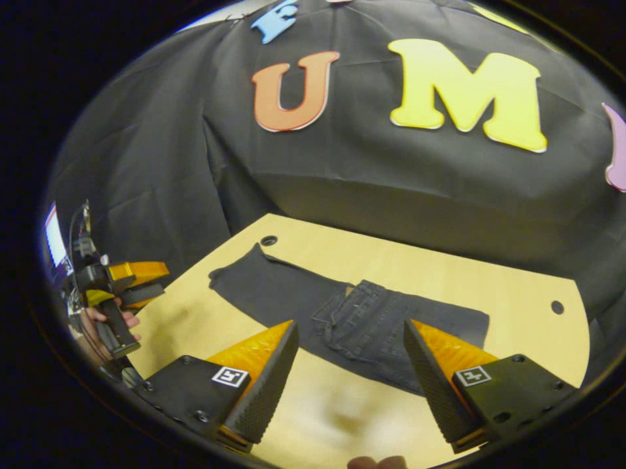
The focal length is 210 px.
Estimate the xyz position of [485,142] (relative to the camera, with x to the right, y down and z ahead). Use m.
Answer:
(0.340, -0.226, 0.281)

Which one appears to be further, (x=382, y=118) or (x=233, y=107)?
(x=233, y=107)

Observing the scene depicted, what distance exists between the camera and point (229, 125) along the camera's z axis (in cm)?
51.1

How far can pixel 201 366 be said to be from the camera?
0.071 metres

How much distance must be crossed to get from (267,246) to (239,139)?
1.209 feet

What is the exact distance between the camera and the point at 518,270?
352 millimetres

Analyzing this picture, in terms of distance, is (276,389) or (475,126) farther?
(475,126)

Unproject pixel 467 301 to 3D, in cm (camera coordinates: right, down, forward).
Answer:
(31.5, 16.1, 32.9)

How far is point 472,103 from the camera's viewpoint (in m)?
0.251

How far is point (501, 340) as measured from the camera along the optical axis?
0.221 metres

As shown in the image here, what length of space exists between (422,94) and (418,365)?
0.510 meters

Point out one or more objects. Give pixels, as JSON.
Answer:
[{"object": "desk", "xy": [337, 410]}]

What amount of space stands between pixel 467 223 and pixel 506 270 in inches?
7.79

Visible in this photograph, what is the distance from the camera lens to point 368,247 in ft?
1.766

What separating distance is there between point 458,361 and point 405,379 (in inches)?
8.59

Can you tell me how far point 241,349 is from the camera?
0.102m

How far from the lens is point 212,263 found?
0.536m
